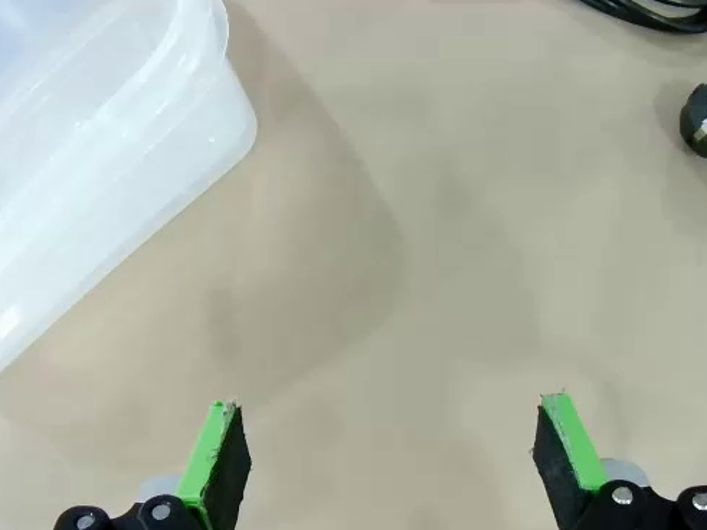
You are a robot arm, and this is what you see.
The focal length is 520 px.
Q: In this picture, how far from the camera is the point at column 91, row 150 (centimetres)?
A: Roughly 15.9 cm
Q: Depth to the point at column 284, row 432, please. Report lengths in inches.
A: Roughly 9.7 in
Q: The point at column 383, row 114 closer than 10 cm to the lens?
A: Nope
